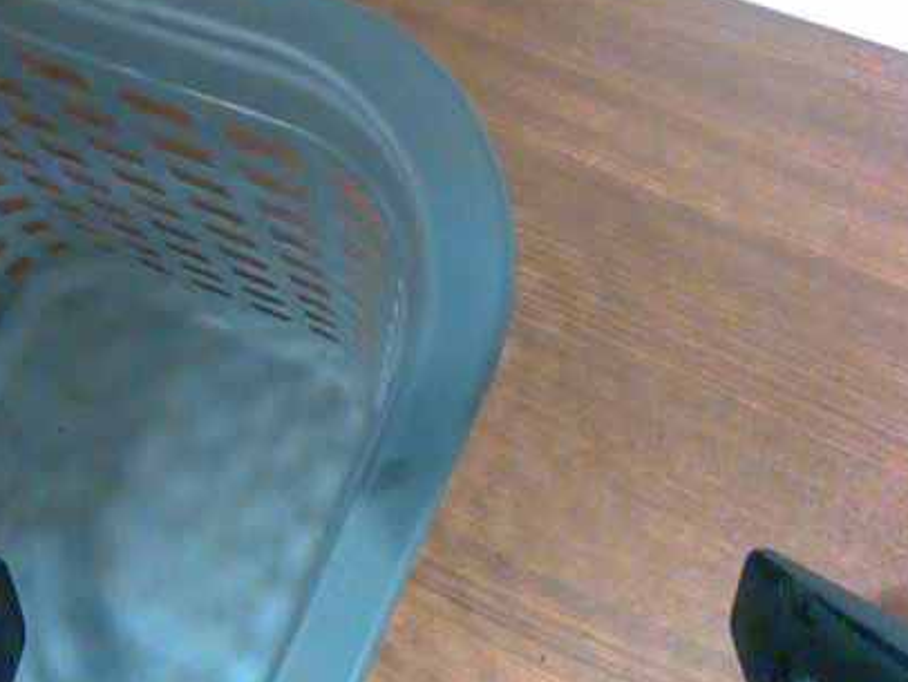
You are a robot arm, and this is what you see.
[INFO] sideways move to the grey basket at column 90, row 204: 14 cm left
